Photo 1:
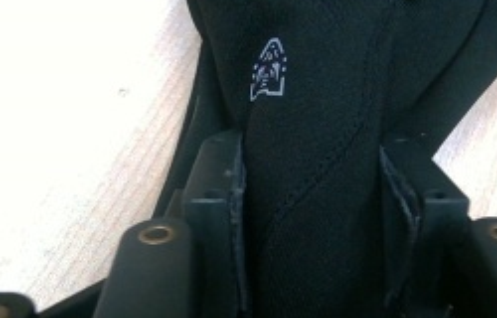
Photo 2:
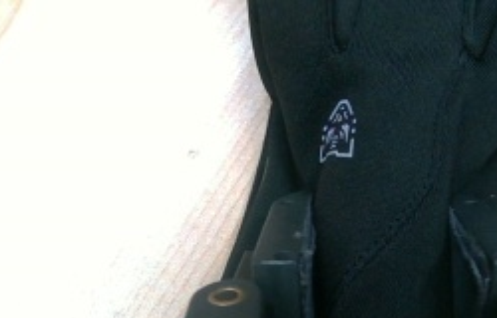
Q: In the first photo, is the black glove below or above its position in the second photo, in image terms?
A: above
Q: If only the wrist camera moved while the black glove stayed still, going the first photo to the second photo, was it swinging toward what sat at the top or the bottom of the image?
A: the top
